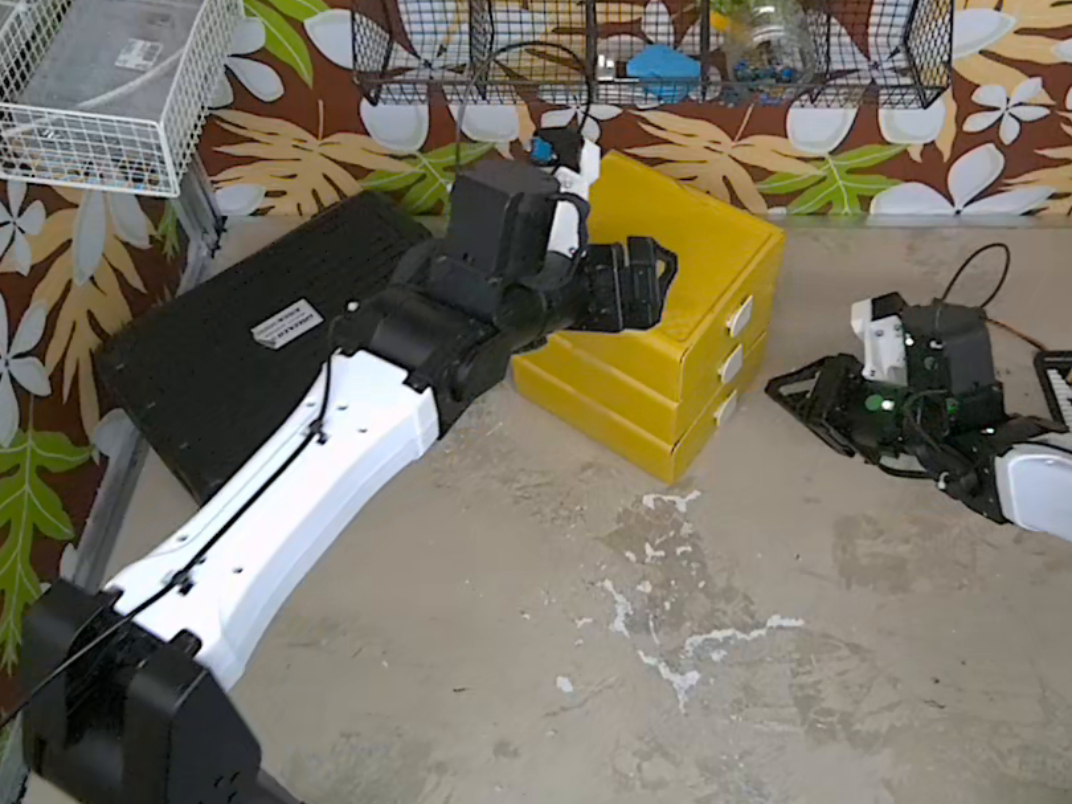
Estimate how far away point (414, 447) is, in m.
0.546
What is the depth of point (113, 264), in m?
1.068
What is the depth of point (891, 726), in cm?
85.4
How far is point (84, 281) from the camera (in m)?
1.009
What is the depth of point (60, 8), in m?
0.899
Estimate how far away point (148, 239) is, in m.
1.150
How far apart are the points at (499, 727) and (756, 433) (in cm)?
39.0
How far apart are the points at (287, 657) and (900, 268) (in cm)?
81.6
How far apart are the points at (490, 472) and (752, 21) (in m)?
0.523
